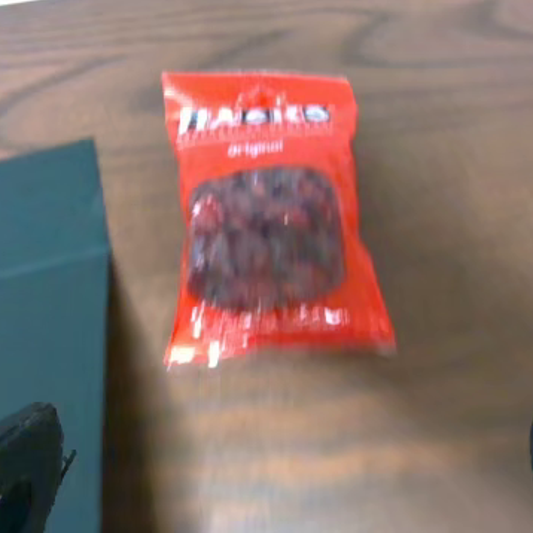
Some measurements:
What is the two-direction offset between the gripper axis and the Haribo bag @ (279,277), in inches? 0.2 left, then 1.5 down
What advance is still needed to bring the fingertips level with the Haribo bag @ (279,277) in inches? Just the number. 5.8
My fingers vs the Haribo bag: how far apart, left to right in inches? 0.2 left
